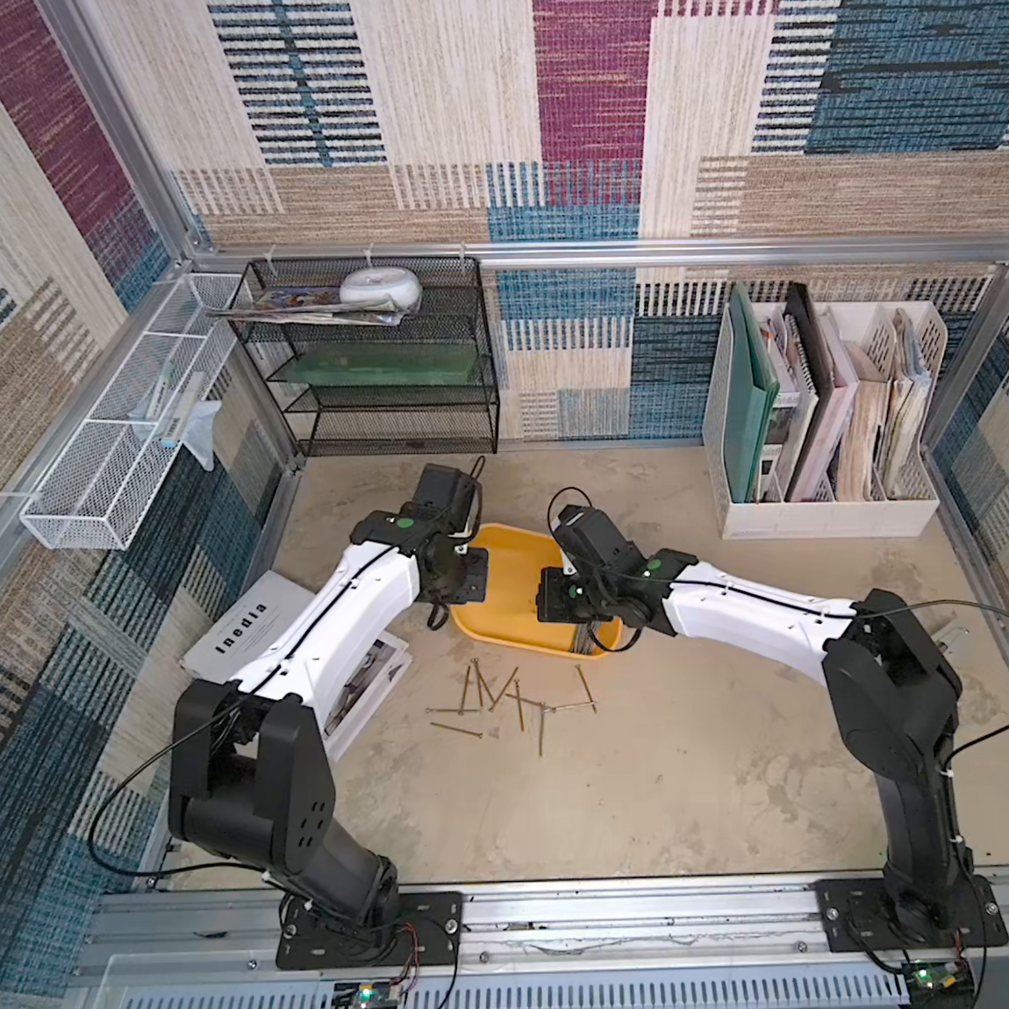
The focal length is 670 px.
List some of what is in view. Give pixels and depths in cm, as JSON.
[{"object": "steel nail", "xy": [446, 726], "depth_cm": 90.0}, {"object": "white round object on shelf", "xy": [399, 287], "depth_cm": 90.1}, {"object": "black wire mesh shelf", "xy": [359, 355], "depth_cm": 109.5}, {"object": "green folder", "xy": [748, 384], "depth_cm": 86.6}, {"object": "white file organizer box", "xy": [818, 413], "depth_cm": 90.1}]
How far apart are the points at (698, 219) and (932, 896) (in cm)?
85.2
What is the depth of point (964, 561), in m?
1.086
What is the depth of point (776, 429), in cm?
98.7
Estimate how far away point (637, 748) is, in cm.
88.0
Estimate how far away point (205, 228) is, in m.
0.926
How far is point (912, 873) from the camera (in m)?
0.637
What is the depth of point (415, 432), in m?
1.241
